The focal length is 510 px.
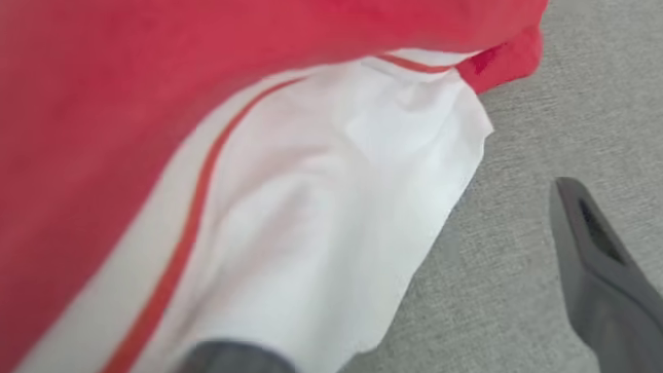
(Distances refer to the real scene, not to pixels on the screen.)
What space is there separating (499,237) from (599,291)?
83 millimetres

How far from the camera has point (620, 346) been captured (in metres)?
0.07

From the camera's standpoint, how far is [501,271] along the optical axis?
0.502 feet

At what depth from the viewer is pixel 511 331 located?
0.484ft

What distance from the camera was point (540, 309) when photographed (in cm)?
15.0

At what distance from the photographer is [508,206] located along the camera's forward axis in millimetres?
160

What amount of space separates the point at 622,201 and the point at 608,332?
0.11 metres

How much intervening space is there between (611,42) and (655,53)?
0.077 feet

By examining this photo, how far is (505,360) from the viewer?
14.5 cm

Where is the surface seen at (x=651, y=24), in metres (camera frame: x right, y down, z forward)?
(0.141, -0.073, 0.195)

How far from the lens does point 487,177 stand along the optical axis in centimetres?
16.3

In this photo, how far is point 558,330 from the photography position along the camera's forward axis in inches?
5.84

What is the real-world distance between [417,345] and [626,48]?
150 millimetres

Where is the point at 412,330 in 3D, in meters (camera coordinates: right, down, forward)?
(0.024, 0.042, 0.148)

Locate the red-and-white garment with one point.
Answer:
[245, 59]
